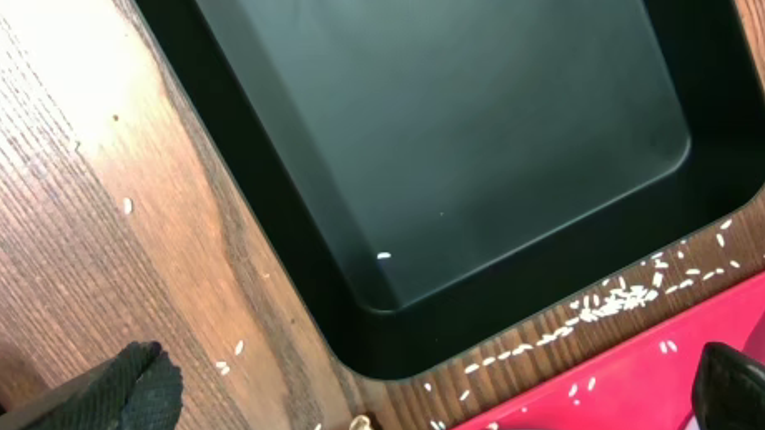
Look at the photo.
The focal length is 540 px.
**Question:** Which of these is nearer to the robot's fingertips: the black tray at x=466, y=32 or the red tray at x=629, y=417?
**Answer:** black tray

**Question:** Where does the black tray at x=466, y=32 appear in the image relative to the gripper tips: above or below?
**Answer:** above

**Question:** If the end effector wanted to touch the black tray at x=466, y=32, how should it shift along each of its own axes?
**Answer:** 1.3 cm to the right, 2.9 cm up, 15.5 cm forward

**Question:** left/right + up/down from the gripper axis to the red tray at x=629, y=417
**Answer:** 9.5 cm to the right, 14.7 cm down

